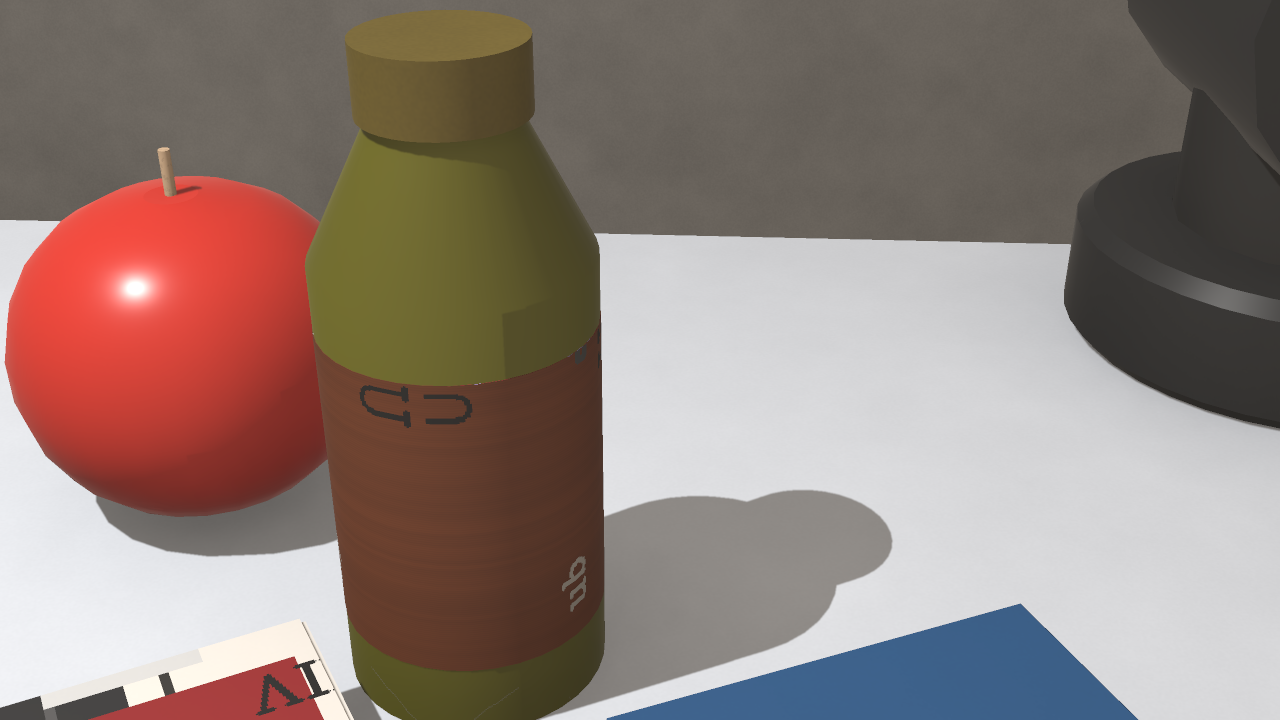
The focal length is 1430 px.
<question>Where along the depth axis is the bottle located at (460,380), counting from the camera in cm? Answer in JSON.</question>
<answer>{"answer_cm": 23.2}</answer>
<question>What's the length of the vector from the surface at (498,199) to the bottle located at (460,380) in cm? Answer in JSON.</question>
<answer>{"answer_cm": 3.0}</answer>
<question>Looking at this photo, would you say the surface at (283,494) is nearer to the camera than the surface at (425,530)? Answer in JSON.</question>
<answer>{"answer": false}</answer>
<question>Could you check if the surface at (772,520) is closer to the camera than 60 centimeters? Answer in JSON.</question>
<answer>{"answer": true}</answer>
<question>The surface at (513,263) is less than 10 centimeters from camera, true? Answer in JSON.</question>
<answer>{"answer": false}</answer>
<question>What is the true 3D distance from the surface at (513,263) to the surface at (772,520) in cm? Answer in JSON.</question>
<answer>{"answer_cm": 12.3}</answer>
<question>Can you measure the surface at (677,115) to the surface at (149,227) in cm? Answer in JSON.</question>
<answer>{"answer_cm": 31.3}</answer>
